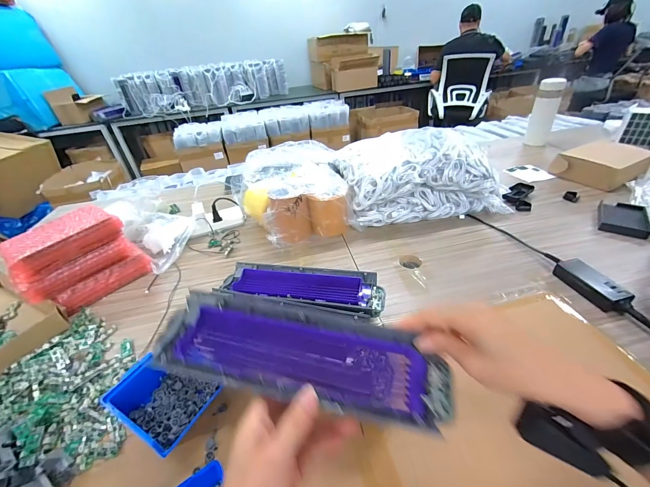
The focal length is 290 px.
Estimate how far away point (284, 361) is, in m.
0.263
